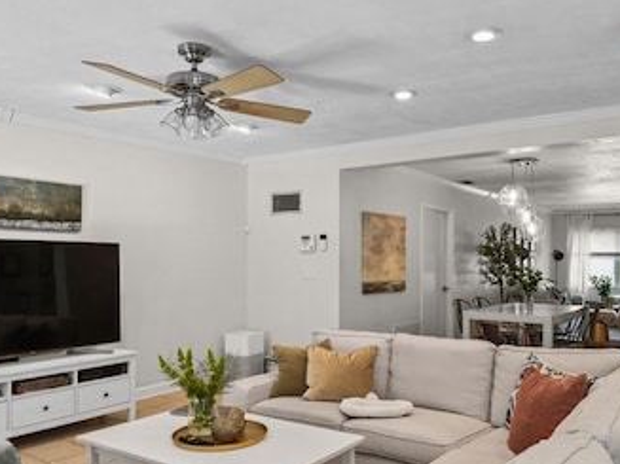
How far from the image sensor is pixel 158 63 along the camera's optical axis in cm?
348

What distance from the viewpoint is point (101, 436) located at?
287 cm

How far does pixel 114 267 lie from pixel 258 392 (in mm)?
1971

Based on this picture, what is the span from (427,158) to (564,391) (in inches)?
124

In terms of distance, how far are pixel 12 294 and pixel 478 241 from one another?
6759 millimetres

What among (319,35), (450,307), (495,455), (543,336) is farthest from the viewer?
(450,307)

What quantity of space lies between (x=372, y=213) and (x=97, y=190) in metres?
2.85

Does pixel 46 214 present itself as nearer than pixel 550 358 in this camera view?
No

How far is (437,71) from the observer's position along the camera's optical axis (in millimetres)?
3550

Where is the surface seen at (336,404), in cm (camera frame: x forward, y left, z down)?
(345, -17, 108)

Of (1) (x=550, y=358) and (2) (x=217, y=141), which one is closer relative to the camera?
(1) (x=550, y=358)

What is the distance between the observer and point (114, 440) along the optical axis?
281 cm

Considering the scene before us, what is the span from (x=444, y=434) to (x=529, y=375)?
1.77ft

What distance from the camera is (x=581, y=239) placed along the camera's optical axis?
11.4 metres

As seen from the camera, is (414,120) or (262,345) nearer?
(414,120)

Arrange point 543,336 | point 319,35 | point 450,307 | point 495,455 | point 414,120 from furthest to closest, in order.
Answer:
point 450,307 → point 543,336 → point 414,120 → point 319,35 → point 495,455

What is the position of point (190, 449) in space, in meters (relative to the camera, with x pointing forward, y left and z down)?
(2.64, 0.56, 1.04)

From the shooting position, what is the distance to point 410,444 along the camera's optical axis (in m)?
2.85

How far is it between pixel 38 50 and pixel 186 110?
2.83 ft

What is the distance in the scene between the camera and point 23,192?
474 cm

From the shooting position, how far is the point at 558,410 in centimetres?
238

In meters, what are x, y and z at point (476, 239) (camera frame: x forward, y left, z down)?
(8.85, -2.66, 0.14)

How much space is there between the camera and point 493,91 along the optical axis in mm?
3955
